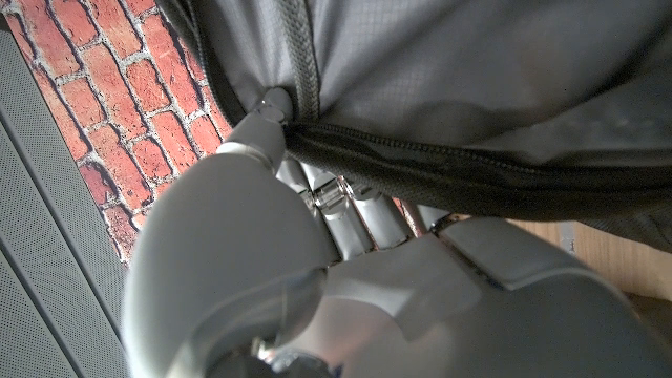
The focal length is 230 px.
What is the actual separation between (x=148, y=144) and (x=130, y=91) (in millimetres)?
104

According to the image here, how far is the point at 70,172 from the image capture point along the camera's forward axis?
3.596 ft

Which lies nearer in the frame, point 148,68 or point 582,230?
point 582,230

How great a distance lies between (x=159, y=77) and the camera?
0.499 metres

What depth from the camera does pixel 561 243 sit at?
0.299 m

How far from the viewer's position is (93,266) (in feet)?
3.800

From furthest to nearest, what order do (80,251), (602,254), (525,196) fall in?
(80,251)
(602,254)
(525,196)

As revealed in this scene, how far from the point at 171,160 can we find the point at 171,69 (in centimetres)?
17.8

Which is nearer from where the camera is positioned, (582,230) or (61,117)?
(582,230)

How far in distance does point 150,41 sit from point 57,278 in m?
1.195

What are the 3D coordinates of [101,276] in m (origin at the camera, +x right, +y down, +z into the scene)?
(-1.146, 0.377, 1.167)

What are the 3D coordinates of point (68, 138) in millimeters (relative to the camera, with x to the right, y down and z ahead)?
(-575, -114, 513)

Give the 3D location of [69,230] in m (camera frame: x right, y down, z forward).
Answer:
(-1.260, 0.159, 1.128)

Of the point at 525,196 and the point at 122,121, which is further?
the point at 122,121

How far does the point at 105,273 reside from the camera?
46.01 inches

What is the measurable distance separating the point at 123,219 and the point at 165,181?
0.136m

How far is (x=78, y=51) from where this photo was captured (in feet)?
1.588

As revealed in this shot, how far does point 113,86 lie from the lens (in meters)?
0.500

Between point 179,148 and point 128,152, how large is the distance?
0.365 feet

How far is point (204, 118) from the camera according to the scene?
1.705 feet

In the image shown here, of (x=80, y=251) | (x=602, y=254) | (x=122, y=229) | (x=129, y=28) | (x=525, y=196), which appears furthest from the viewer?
(x=80, y=251)

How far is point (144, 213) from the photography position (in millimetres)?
559

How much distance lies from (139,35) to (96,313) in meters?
1.293
